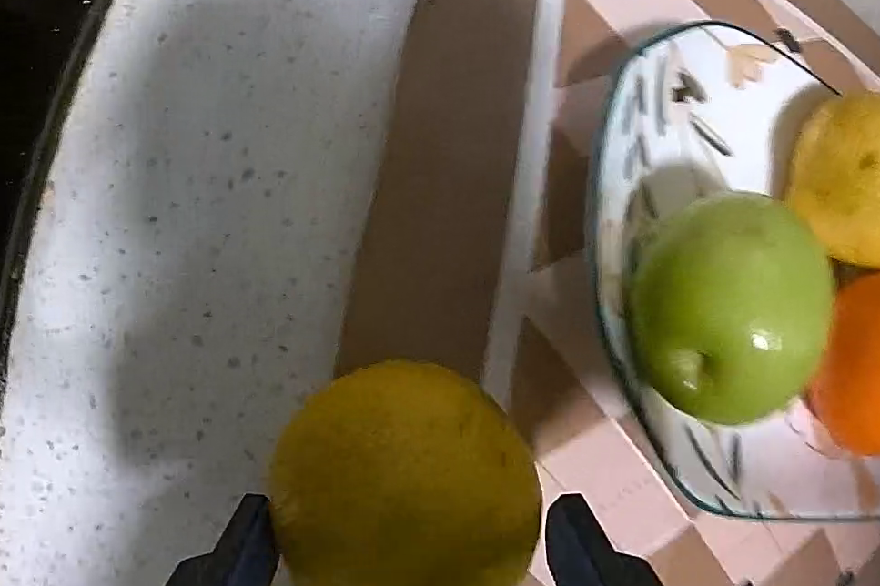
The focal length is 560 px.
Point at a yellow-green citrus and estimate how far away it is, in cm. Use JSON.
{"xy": [407, 495], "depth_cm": 9.5}
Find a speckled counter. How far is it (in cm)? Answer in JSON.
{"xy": [243, 122], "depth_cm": 13.1}
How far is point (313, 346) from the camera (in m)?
0.137
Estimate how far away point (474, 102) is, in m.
0.143
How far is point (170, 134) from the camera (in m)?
0.127
